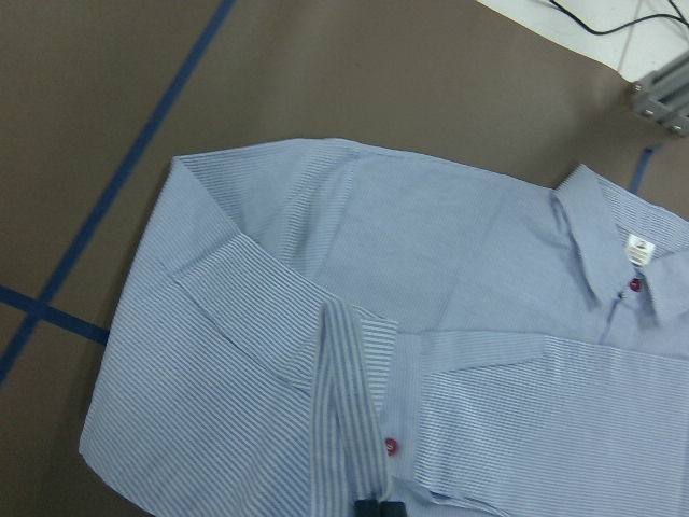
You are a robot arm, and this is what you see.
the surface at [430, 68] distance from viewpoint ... 44 cm
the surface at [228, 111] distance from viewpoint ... 40 cm
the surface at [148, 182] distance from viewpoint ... 37 cm
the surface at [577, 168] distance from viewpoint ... 45 cm
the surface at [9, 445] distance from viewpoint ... 32 cm
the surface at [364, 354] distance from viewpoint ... 19 cm
